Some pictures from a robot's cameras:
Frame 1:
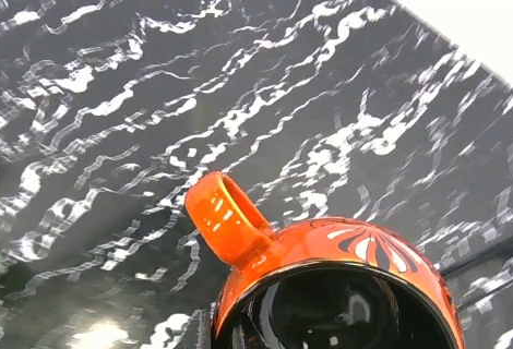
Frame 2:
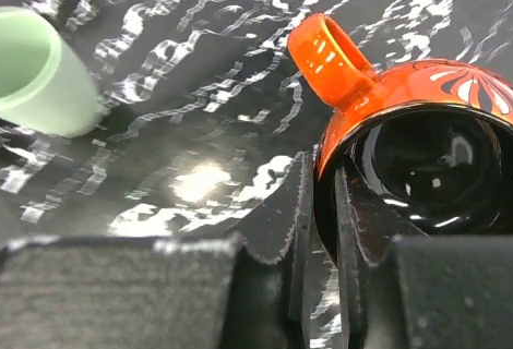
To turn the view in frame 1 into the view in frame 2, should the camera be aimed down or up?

Down.

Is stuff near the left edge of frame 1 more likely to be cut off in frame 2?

No.

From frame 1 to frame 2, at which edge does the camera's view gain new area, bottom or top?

Bottom.

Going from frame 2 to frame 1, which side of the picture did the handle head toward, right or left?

Left.

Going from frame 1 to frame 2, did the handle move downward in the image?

No.

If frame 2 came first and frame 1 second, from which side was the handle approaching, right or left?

Right.

